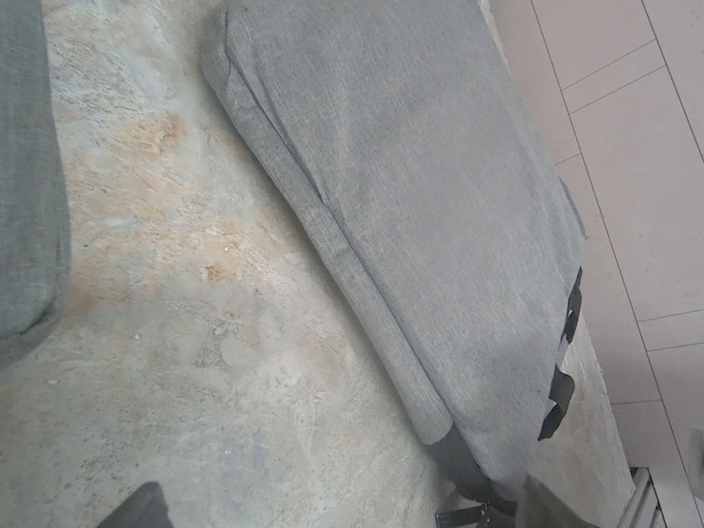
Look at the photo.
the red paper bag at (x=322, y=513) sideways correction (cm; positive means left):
not in this picture
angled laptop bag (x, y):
(x=412, y=186)
